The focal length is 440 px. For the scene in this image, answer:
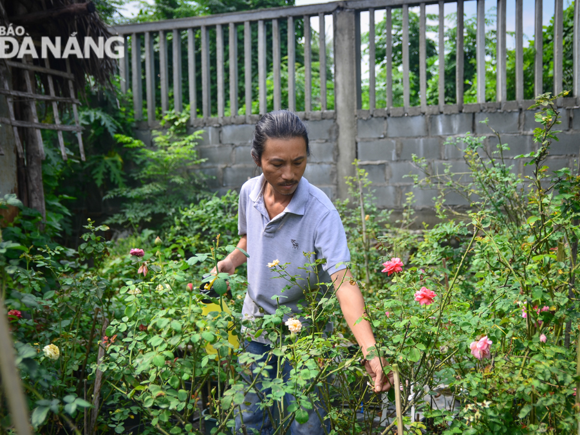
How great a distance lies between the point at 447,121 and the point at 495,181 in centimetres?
159

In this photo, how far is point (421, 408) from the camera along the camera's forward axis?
1.53 m

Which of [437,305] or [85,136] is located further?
[85,136]

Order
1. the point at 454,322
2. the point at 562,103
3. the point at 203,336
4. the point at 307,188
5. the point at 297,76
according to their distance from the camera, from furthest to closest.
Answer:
the point at 297,76 > the point at 562,103 > the point at 307,188 > the point at 454,322 > the point at 203,336

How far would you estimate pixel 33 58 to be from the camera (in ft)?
11.8

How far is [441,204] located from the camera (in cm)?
414

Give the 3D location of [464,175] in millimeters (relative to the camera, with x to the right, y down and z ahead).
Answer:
(1738, -420, 4334)

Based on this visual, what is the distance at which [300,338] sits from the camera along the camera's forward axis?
165 cm

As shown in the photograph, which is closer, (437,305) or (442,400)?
(437,305)

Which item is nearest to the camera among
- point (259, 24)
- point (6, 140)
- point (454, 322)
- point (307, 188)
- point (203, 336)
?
point (203, 336)

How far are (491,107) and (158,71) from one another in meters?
7.32

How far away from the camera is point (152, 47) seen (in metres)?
5.47

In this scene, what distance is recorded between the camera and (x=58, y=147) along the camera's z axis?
16.6 ft

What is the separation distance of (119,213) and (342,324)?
3.74 m

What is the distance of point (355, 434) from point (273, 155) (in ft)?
3.93

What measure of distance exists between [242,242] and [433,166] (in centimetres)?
281

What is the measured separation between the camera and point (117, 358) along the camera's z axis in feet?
5.01

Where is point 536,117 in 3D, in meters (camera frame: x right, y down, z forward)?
(0.88, -0.36, 1.55)

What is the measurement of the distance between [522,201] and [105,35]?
12.2 ft

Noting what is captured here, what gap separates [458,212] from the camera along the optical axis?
14.7 ft

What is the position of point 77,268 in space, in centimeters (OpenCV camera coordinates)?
(-164, 40, 340)

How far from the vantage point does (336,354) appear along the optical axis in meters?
1.47
